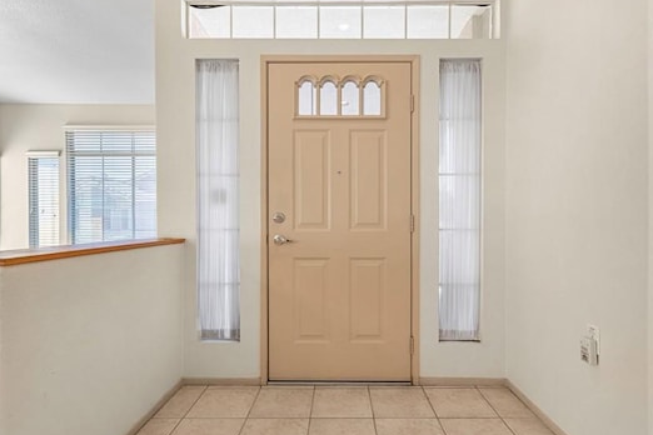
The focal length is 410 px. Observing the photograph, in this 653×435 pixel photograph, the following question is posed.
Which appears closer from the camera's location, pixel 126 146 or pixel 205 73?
pixel 205 73

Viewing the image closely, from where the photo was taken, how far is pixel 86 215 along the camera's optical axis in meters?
6.02

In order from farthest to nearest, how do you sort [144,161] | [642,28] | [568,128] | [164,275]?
[144,161], [164,275], [568,128], [642,28]

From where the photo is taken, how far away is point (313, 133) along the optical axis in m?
2.74

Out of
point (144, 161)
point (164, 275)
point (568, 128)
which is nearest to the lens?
point (568, 128)

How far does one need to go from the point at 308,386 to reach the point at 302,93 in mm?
1915

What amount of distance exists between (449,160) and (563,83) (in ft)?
2.79

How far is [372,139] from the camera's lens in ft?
8.93

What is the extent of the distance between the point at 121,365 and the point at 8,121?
228 inches

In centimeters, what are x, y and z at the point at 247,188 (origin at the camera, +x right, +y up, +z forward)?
(-52, 19, 274)

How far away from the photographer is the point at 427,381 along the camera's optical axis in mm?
2641

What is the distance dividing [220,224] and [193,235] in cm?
19

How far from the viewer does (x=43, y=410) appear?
1449 millimetres

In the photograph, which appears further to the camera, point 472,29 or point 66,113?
point 66,113

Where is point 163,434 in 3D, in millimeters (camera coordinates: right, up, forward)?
(-817, -1090, 2063)

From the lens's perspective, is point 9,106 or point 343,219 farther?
point 9,106

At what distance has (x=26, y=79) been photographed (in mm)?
5144

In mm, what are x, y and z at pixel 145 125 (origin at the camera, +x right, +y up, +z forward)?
(-2539, 1288, 5997)

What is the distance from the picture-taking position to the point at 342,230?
8.92 ft

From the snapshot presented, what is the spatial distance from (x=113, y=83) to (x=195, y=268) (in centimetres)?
359

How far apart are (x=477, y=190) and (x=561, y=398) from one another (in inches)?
51.7

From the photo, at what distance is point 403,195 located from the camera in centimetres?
270

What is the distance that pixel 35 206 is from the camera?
6068 mm
